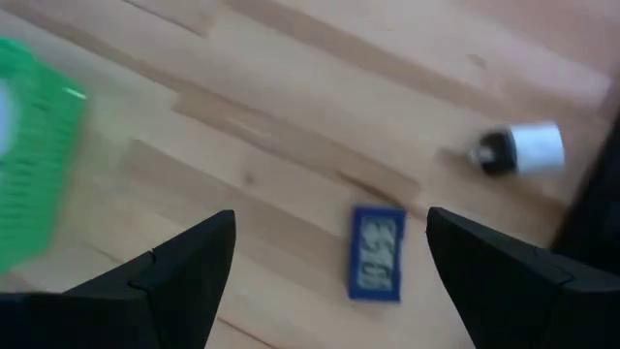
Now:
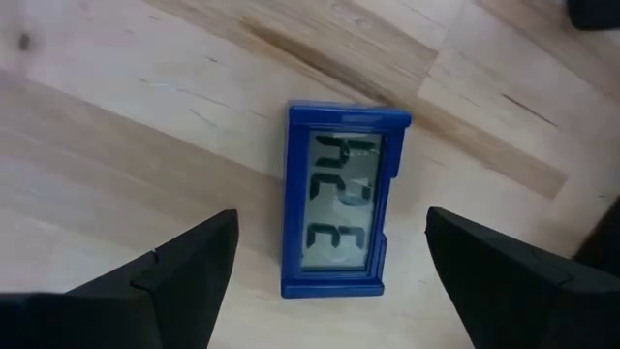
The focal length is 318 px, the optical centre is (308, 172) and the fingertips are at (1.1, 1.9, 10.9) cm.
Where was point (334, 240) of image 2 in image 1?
[374, 269]
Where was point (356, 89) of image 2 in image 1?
[383, 199]
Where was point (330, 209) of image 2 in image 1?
[371, 253]
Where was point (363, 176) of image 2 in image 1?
[387, 240]
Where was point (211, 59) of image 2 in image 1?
[321, 186]
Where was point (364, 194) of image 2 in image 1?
[389, 249]
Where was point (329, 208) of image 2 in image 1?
[371, 253]
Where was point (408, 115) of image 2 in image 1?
[405, 210]
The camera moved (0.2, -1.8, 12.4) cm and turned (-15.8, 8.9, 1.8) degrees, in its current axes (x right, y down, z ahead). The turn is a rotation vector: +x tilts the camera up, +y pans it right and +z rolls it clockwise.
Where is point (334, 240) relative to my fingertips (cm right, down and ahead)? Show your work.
In image 1: (374, 269)
Lens distortion: small
Without the rotation = (374, 269) rotated by (15.8, -8.9, -1.8) degrees = (323, 176)
Disparity in y = 176 - 240 = -64 px
Pixels from centre = 176 - 172 = 4 px
Depth = (focal length * move down - pixels from centre * move ahead) / disparity = (318 * (-1.8) - 4 * 12.4) / (-64) = (-572.4 - 49.6) / (-64) = -622 / (-64) = 9.7 cm
Right of the camera = (x - centre x) * depth / focal length = (334 - 308) * 9.7 / 318 = 0.8 cm
Down from the camera = (y - centre y) * depth / focal length = (240 - 172) * 9.7 / 318 = 2.1 cm
From the fingertips = (right, down, depth) - fingertips = (0.8, 2.1, 9.7) - (1.1, 1.9, 10.9) = (-0.3, 0.2, -1.2) cm
Would the fingertips close on that exact spot? yes
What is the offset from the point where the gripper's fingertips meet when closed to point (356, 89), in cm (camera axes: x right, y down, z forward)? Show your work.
In image 1: (383, 199)
Lens distortion: small
Without the rotation = (383, 199) rotated by (15.8, -8.9, -1.8) degrees = (332, 109)
Disparity in x = 332 - 356 = -24 px
Pixels from centre = 332 - 308 = 24 px
Depth = (focal length * move right - pixels from centre * move ahead) / disparity = (318 * 0.2 - 24 * 12.4) / (-24) = (63.6 - 297.6) / (-24) = -234 / (-24) = 9.8 cm
Right of the camera = (x - centre x) * depth / focal length = (356 - 308) * 9.8 / 318 = 1.5 cm
Down from the camera = (y - centre y) * depth / focal length = (89 - 172) * 9.8 / 318 = -2.6 cm
From the fingertips = (right, down, depth) - fingertips = (1.5, -2.6, 9.8) - (1.1, 1.9, 10.9) = (0.4, -4.5, -1.1) cm
Would the fingertips close on that exact spot? no
